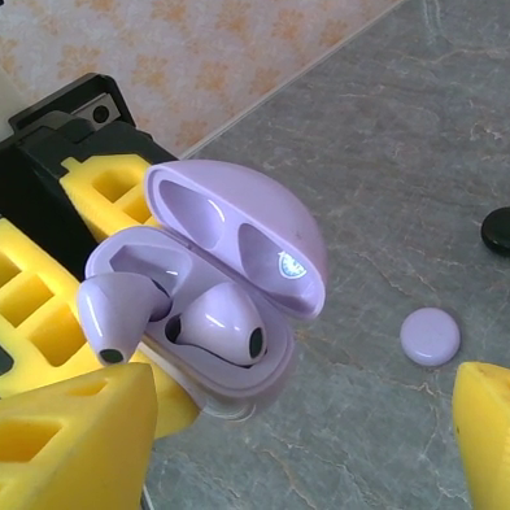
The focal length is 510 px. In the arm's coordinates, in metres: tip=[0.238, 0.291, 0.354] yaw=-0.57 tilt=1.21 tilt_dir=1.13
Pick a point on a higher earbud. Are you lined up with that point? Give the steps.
Higher earbud: at (116, 314)
Spot straight below the gripper: below the image
Offset right in the image ≈ -0.028 m
Offset up in the image ≈ 0.009 m
Image right, in the arm's axes = (cos(yaw), sin(yaw)) = (cos(-0.57), sin(-0.57)) = (0.842, -0.540)
Image up, in the arm's axes = (-sin(yaw), cos(yaw)) = (0.540, 0.842)
Move = offset right × image right + offset up × image up = -0.028 × (0.842, -0.540) + 0.009 × (0.540, 0.842) = (-0.019, 0.023) m
Goal = tip + move = (0.238, 0.291) + (-0.019, 0.023) = (0.219, 0.314) m
Distance to move = √((-0.019)² + 0.023²) = 0.030 m
Lined up (within 0.02 m)? 0.030 ≥ 0.02, so no
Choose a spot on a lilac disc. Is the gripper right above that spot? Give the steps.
Lilac disc: at (428, 335)
Spot straight below the gripper: below the image
Offset right in the image ≈ 0.003 m
Offset up in the image ≈ 0.157 m
Image right, in the arm's axes = (cos(yaw), sin(yaw)) = (cos(-0.57), sin(-0.57)) = (0.842, -0.540)
Image up, in the arm's axes = (-sin(yaw), cos(yaw)) = (0.540, 0.842)
Move = offset right × image right + offset up × image up = 0.003 × (0.842, -0.540) + 0.157 × (0.540, 0.842) = (0.087, 0.131) m
Goal = tip + move = (0.238, 0.291) + (0.087, 0.131) = (0.325, 0.422) m
Distance to move = √(0.087² + 0.131²) = 0.157 m
Lined up (within 0.02 m)? 0.157 ≥ 0.02, so no
